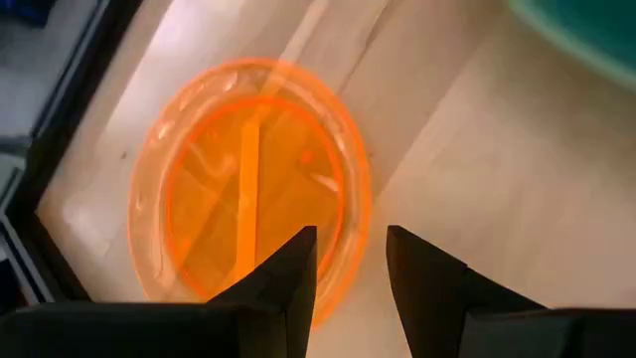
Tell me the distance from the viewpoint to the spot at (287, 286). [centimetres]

6.4 cm

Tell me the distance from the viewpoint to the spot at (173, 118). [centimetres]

21.5 cm

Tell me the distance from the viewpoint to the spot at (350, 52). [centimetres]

17.0 cm

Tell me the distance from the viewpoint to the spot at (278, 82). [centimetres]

18.6 cm

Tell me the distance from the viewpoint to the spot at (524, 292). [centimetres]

12.5 cm

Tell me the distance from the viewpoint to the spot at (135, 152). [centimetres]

22.8 cm

